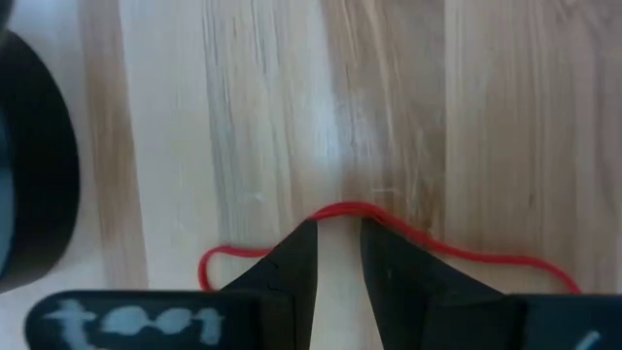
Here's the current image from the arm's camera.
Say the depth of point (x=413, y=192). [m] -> 0.099m
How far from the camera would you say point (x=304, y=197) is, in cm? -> 11.3cm
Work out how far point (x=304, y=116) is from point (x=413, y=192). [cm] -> 4.4cm
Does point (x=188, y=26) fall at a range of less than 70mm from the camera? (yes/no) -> No
